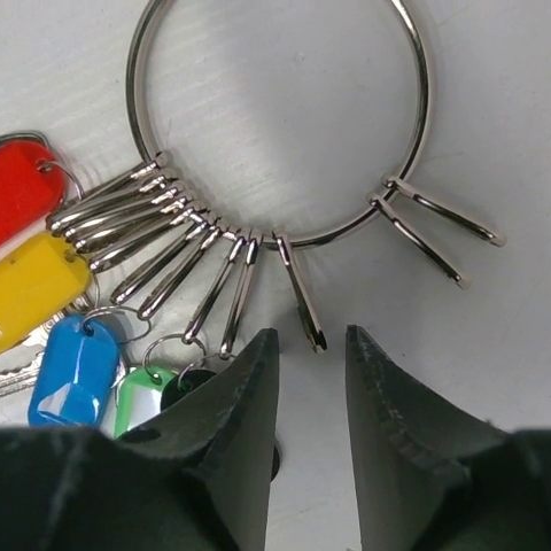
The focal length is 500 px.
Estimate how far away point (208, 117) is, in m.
0.140
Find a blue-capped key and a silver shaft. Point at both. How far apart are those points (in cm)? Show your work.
Blue-capped key: at (79, 364), depth: about 14.9 cm
Silver shaft: at (377, 201), depth: about 14.0 cm
Difference across the image: about 10.1 cm
Depth difference = 14.9 - 14.0 = 0.9 cm
Distance = sqrt(difference across the image^2 + depth difference^2) = sqrt(10.1^2 + 0.9^2) = 10.1 cm
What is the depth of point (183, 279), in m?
0.148
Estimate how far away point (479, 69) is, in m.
0.135
